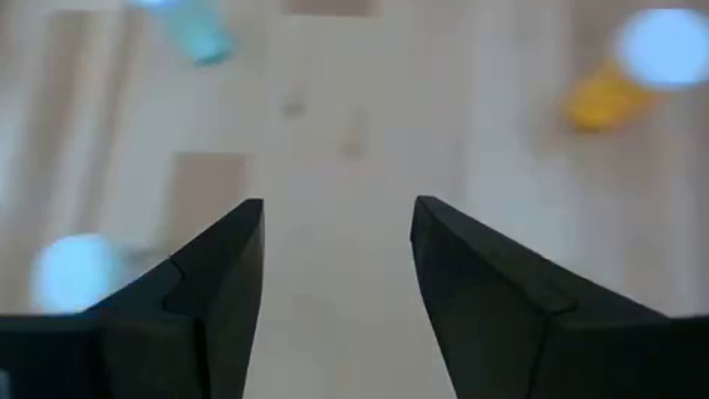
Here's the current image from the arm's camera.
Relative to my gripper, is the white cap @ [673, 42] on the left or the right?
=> Right
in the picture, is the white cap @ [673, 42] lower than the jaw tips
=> No
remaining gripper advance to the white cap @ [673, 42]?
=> 5.4 cm
